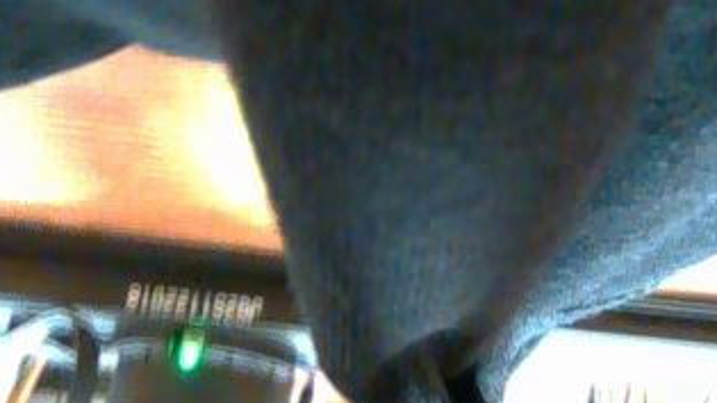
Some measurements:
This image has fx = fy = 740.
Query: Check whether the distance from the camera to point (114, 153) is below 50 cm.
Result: yes
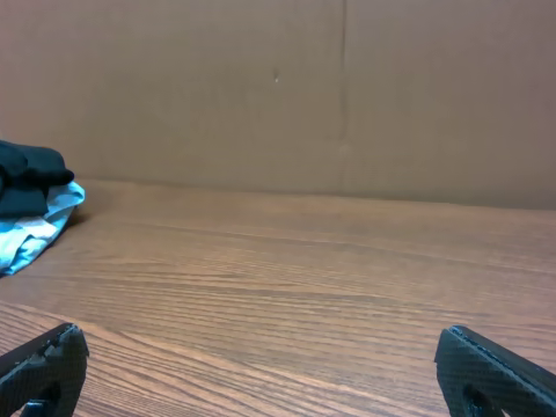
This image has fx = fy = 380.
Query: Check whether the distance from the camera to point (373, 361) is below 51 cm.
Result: yes
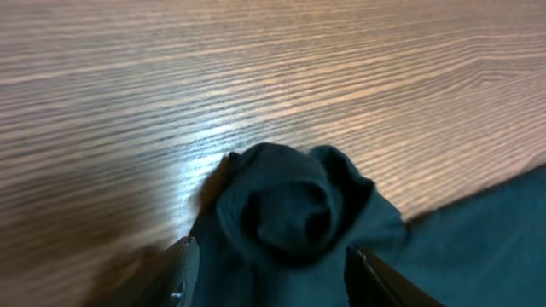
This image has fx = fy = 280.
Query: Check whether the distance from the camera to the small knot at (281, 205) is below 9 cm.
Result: no
